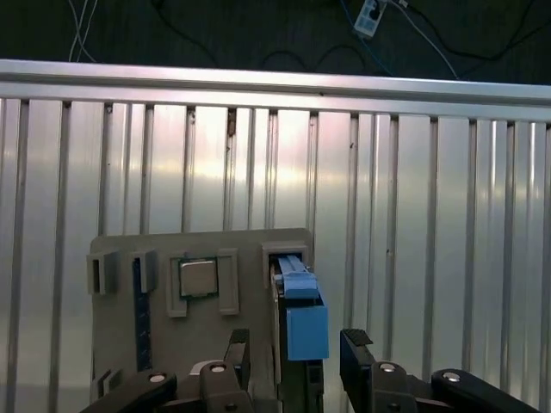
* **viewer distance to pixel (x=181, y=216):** 326 mm
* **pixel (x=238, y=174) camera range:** 329 mm
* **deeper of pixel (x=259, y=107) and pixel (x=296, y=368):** Pixel (x=259, y=107)
